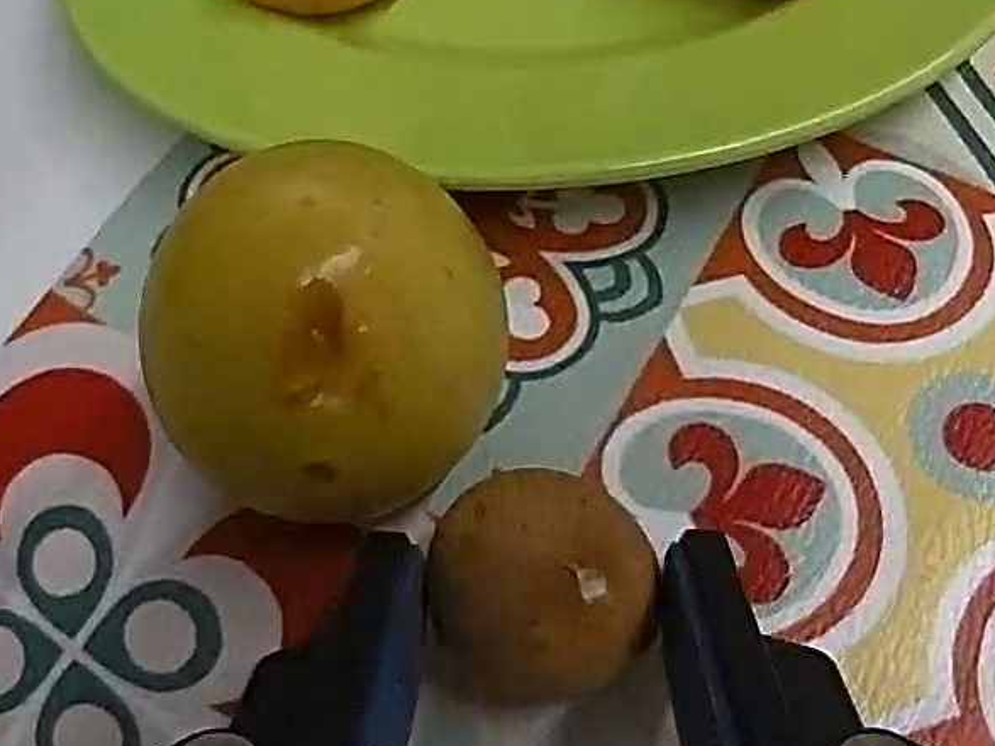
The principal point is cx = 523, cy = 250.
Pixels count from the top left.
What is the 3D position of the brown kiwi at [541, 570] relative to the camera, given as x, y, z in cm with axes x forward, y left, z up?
11.4, 0.0, -3.2
